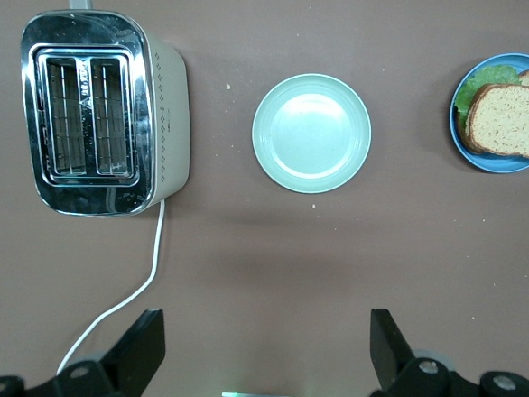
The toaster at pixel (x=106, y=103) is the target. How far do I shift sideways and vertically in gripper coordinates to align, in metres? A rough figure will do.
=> 0.23 m left and 0.14 m up
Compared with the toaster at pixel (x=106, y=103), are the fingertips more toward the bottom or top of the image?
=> Bottom
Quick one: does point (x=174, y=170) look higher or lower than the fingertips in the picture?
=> Higher
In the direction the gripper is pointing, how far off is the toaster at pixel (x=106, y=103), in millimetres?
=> Approximately 293 mm
